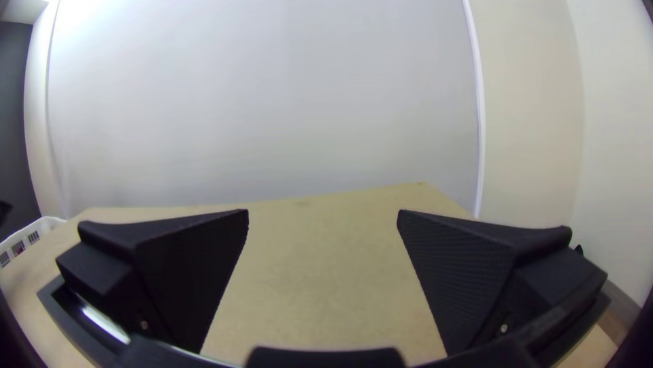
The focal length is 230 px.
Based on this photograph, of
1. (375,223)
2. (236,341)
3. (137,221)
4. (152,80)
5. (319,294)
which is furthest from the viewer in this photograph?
(152,80)

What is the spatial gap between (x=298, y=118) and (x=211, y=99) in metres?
0.259

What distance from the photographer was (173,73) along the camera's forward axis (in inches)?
22.16

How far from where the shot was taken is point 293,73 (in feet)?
1.933

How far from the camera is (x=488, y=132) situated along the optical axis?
0.629 m

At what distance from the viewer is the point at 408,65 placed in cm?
59.8

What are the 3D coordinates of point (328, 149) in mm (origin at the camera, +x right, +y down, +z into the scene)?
(3, -18, 633)

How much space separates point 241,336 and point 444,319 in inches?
8.53

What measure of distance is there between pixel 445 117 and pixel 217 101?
0.665m

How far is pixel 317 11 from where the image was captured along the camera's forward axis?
1.823 ft

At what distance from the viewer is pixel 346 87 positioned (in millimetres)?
604

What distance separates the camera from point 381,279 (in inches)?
10.00

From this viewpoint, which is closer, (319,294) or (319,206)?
(319,294)

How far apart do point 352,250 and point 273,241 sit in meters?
0.136

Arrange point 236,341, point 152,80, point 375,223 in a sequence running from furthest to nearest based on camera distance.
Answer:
point 152,80 → point 375,223 → point 236,341

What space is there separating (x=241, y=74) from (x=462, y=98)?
2.168 feet

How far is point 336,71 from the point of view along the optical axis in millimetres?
594

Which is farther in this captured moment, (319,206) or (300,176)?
(300,176)

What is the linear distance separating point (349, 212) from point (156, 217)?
19.50 inches

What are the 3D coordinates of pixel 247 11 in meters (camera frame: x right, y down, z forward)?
(-0.224, -0.410, 0.542)

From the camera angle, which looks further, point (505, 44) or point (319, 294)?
point (505, 44)

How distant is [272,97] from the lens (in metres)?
0.598

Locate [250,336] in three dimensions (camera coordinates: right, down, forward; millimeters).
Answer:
(-79, 185, 178)
